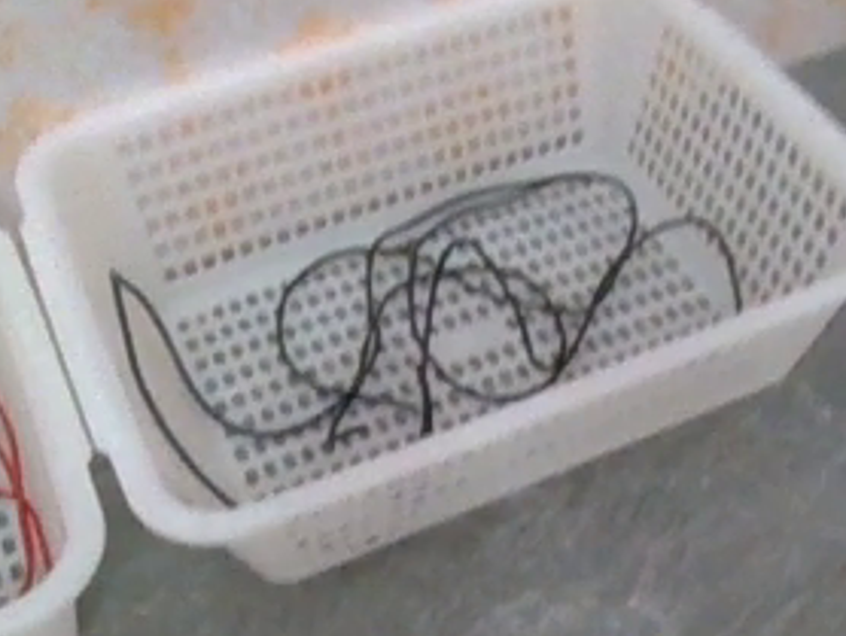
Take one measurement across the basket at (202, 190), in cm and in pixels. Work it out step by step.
Actual span ≈ 35.2 cm
Edge pixels: (79, 388), (825, 117)
Apparent span = √((825 − 79)² + (388 − 117)²) = 794 px
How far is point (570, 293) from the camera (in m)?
0.63
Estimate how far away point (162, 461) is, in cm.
46.8
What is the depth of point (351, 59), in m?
0.60
